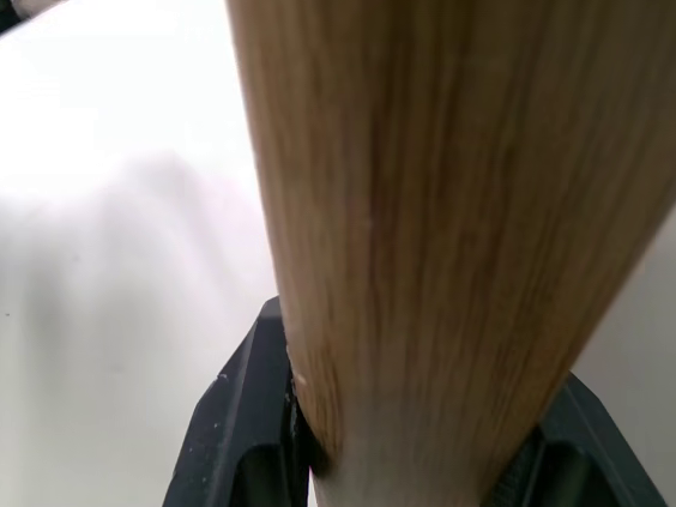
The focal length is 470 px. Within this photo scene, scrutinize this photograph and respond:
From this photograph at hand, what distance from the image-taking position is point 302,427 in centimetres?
6.4

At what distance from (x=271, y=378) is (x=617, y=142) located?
0.048m

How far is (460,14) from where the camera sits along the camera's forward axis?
0.035m

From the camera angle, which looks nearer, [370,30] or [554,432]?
[370,30]

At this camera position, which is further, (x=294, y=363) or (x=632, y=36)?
(x=294, y=363)

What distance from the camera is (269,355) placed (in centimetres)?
6.6

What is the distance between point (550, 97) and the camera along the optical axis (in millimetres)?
39

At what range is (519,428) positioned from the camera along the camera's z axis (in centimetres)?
5.9

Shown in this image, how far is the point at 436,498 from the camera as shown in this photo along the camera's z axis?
6.6 centimetres

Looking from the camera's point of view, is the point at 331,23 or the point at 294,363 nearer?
the point at 331,23

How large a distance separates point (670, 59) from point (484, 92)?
0.048ft

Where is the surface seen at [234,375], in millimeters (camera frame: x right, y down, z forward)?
(-14, 17, 65)

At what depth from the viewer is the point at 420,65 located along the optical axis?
0.037 metres

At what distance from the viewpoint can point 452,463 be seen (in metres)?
0.061

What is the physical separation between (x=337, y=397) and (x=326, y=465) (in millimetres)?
16

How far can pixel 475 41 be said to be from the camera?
0.036 meters

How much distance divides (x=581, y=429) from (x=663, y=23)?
0.047 metres

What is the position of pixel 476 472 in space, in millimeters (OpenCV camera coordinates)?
(18, 29, 63)

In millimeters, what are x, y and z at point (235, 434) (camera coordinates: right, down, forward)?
(-13, 22, 58)

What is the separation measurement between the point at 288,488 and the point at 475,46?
0.178ft
